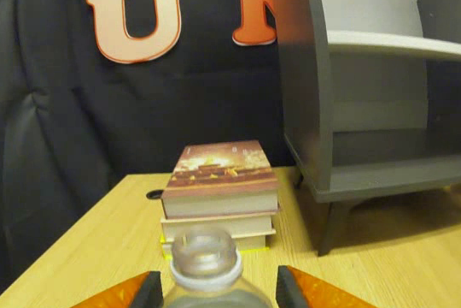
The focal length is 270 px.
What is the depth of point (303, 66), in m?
0.34
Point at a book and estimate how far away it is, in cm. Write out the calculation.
Position in the image: (223, 183)
Endpoints: (167, 183), (275, 175)
Size in pixels = √((275 - 167)² + (183 - 175)²) = 108 px
Actual size ≈ 17.3 cm
Distance from the camera = focal length × actual size / size in pixels = 270 × 17.3 / 108 = 43.2 cm
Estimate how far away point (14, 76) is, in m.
0.65
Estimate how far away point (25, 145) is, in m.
0.69
